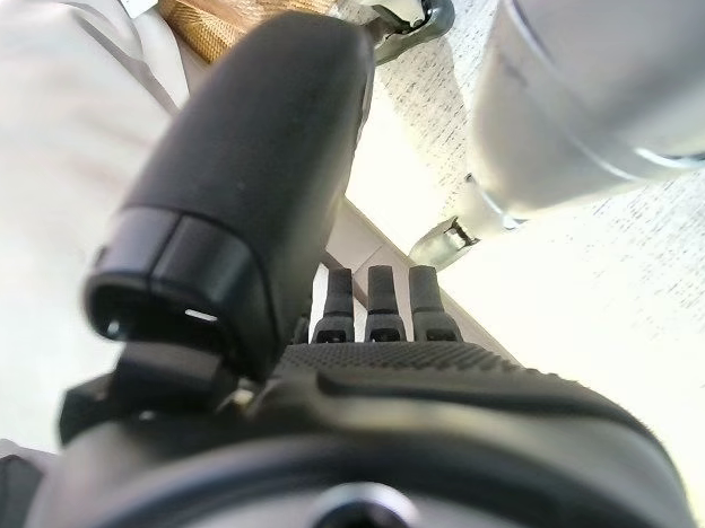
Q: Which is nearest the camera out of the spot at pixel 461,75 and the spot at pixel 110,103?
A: spot at pixel 110,103
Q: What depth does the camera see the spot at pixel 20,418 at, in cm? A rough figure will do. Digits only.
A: 32
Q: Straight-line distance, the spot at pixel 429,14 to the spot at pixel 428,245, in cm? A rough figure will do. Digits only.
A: 35
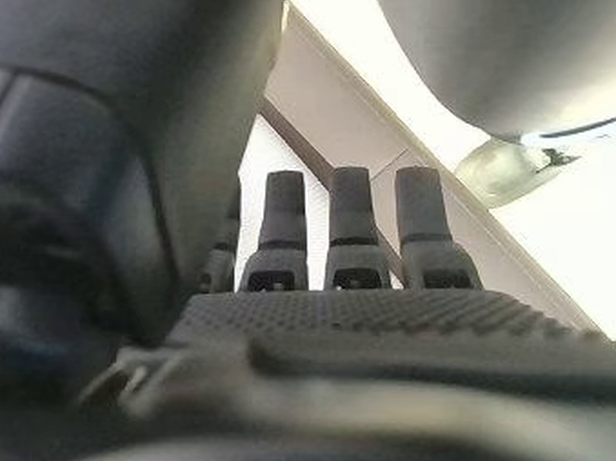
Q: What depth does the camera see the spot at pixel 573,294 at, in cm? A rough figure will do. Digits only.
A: 59
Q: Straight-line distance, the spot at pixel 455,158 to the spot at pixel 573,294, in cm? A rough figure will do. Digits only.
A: 18
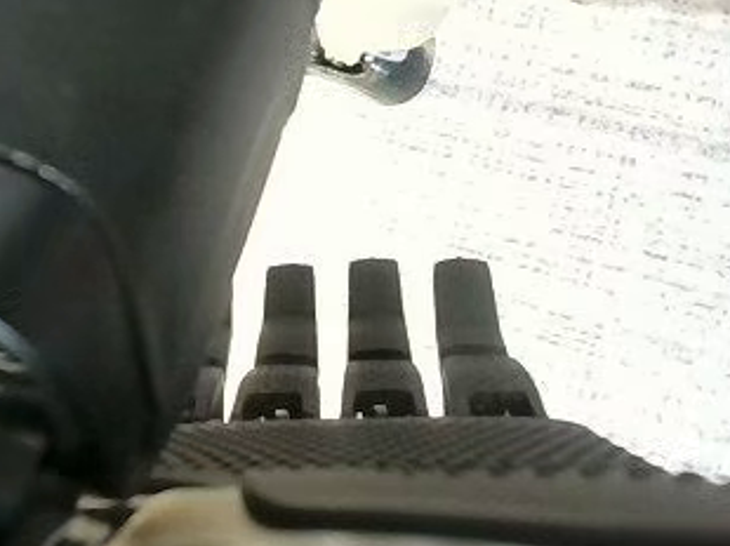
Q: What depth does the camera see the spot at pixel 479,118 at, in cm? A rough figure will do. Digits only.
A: 56
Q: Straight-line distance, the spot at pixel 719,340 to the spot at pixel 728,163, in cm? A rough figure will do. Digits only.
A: 13
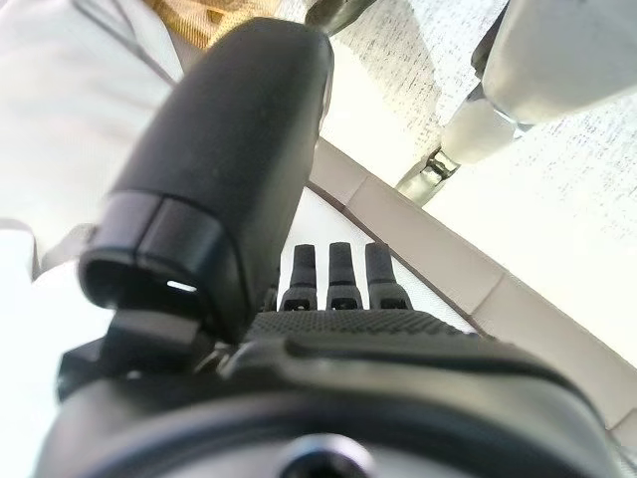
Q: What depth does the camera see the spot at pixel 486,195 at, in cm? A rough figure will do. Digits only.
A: 55
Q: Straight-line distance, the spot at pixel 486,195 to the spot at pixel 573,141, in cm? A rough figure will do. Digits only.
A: 15
